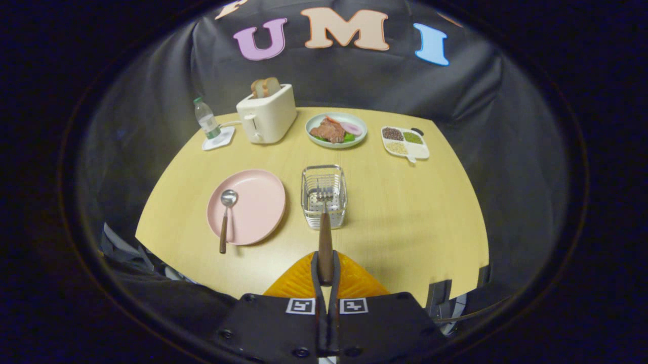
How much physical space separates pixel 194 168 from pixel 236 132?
248 millimetres

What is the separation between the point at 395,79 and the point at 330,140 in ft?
1.653

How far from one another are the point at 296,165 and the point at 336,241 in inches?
10.20

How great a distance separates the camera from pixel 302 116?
0.622 m

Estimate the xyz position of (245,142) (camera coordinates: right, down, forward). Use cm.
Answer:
(-29.6, -19.2, 53.0)

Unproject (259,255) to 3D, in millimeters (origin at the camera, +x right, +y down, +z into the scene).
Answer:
(-142, 160, 300)

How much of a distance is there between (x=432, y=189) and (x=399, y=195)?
11.1 centimetres

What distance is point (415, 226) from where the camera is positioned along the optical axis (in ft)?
1.089

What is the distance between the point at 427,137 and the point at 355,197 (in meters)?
0.440

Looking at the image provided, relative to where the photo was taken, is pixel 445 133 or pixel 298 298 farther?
pixel 445 133

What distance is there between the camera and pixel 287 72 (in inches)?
22.59

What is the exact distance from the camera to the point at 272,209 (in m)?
0.360

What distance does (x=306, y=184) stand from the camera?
334 millimetres

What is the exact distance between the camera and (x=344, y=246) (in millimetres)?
315

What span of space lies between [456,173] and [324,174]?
0.445 m

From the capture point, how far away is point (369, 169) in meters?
0.438

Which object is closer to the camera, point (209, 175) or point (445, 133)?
point (209, 175)

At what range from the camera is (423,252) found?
0.293 metres

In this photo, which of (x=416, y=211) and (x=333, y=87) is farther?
(x=333, y=87)

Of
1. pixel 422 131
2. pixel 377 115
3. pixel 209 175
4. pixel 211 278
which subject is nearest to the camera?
pixel 211 278

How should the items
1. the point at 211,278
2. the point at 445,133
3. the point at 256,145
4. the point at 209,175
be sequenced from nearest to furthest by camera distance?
the point at 211,278 < the point at 209,175 < the point at 256,145 < the point at 445,133

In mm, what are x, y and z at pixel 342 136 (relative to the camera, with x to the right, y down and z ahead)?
(46, -177, 460)

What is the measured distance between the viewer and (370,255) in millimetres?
300
